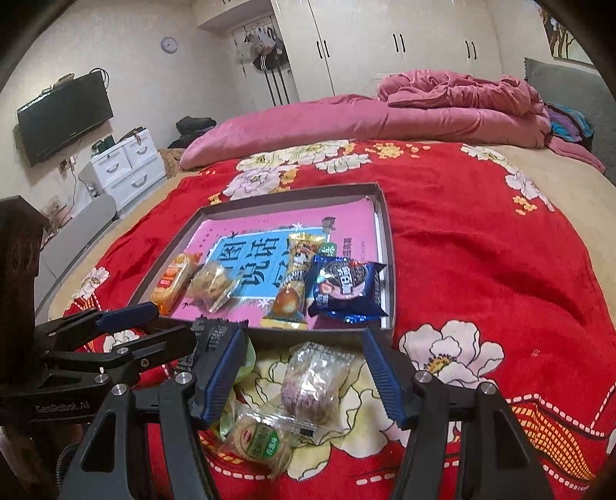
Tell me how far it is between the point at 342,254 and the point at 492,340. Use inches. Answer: around 7.0 inches
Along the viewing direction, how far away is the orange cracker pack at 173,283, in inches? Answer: around 10.2 inches
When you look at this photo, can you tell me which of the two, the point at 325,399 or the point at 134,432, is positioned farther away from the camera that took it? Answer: the point at 325,399
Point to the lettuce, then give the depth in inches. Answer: No lettuce in view, so I can't say.
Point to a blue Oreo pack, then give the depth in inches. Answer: 349,289, 7.5 inches
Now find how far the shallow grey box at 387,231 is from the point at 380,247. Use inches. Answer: around 0.8 inches
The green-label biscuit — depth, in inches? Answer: around 4.7 inches
